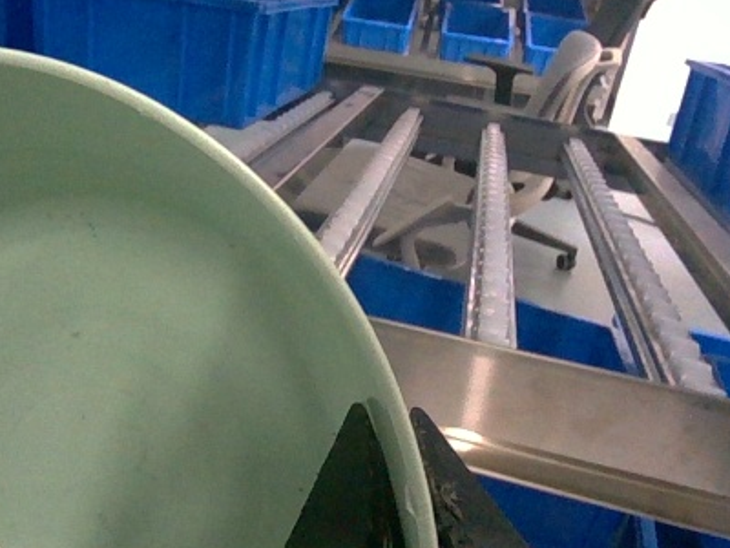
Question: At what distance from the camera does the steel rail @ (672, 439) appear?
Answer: I'd say 0.492 m.

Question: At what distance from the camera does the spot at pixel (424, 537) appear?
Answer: I'd say 0.076 m.

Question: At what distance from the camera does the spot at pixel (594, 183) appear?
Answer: I'd say 1.033 m.

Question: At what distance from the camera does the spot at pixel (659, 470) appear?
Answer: I'd say 0.499 m.

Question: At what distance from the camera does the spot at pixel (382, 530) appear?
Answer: I'd say 0.080 m.

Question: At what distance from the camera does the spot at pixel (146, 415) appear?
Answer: I'd say 0.121 m.

